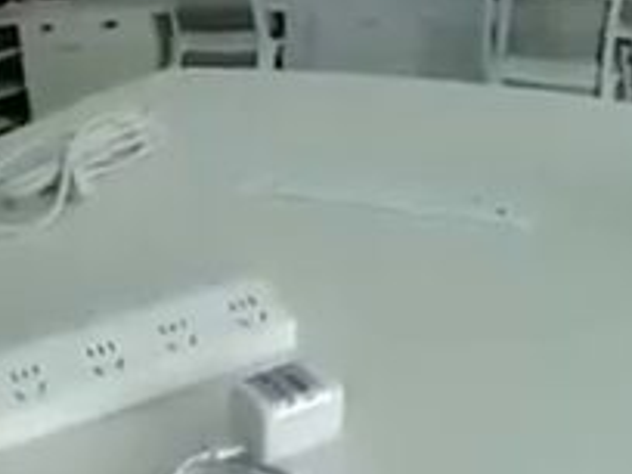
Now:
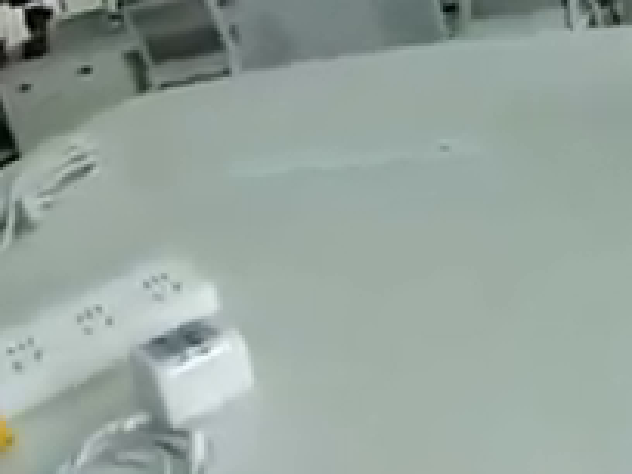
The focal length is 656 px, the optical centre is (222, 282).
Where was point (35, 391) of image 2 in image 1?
[115, 398]
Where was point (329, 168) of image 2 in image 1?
[392, 206]
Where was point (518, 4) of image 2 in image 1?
[555, 51]
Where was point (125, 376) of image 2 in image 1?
[216, 402]
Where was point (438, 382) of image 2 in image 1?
[508, 460]
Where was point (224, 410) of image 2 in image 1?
[315, 453]
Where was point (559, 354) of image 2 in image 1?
[610, 452]
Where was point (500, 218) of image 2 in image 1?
[558, 300]
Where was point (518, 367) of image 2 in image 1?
[577, 457]
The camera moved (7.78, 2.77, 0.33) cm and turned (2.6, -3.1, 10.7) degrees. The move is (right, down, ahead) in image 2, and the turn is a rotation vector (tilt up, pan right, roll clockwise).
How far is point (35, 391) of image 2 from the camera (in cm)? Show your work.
Match in image 1: (115, 398)
Lens distortion: too large to triangulate
Depth ≈ 35.0 cm
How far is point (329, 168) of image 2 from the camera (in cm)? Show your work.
Match in image 1: (392, 206)
Lens distortion: small
Without the rotation = (392, 206) rotated by (-2.6, 3.1, -10.7) degrees = (415, 201)
Disparity in x = 415 − 329 = 86 px
Pixels from centre = 415 − 222 = 193 px
Depth = (focal length × move right − pixels from centre × move ahead) ÷ disparity = (656 × 7.78 − 193 × 0.33) ÷ 86 = (5103.68 − 63.69) ÷ 86 = 5039.99 ÷ 86 = 58.6 cm
